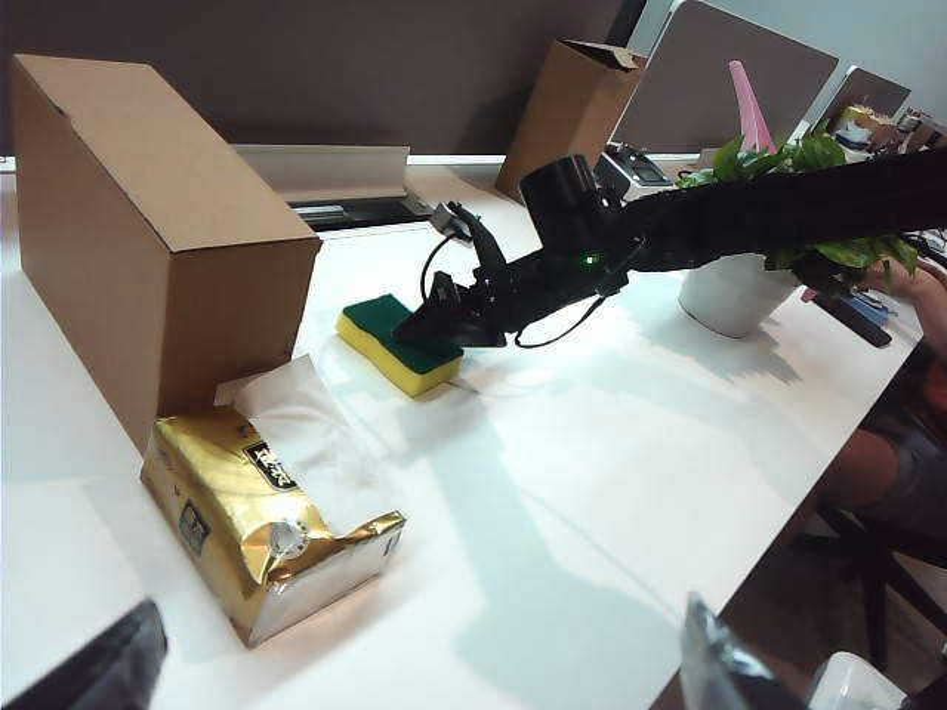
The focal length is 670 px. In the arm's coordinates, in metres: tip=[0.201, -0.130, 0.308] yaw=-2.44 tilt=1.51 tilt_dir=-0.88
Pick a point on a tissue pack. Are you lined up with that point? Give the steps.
Tissue pack: pixel (258, 540)
Going straight down, the gripper lands: below the image
Error right in the image: about -0.054 m
Error up in the image: about 0.196 m
Image right, in the arm's axes = (cos(yaw), sin(yaw)) = (cos(-2.44), sin(-2.44)) = (-0.764, -0.645)
Image up, in the arm's axes = (-sin(yaw), cos(yaw)) = (0.645, -0.764)
Move = error right * image right + error up * image up = -0.054 * (-0.764, -0.645) + 0.196 * (0.645, -0.764) = (0.168, -0.115) m
Goal = tip + move = (0.201, -0.130) + (0.168, -0.115) = (0.369, -0.245) m
Length of the move = sqrt(0.168^2 + (-0.115)^2) = 0.204 m
Lined up (within 0.02 m)? 0.204 >= 0.02, so no
